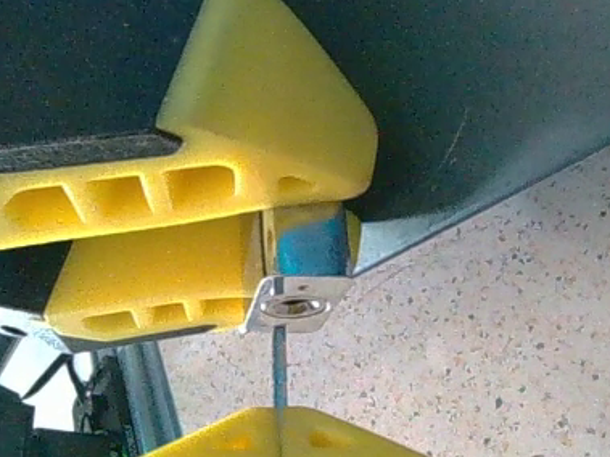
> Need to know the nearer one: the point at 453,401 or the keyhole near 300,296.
Looking at the point at 453,401 and the keyhole near 300,296, what sits nearer the lens is the keyhole near 300,296.
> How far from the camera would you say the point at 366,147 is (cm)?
Along the camera's viewing axis, the point at 366,147 is 10.2 cm out.
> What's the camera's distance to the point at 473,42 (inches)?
From where the picture was taken, the point at 473,42 is about 3.9 in away.
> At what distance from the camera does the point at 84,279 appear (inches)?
Looking through the camera, the point at 84,279 is about 4.8 in away.
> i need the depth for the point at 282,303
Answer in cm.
The point at 282,303 is at a depth of 11.4 cm.
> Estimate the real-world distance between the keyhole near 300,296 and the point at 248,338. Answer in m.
The distance of the keyhole near 300,296 from the point at 248,338 is about 0.295 m.
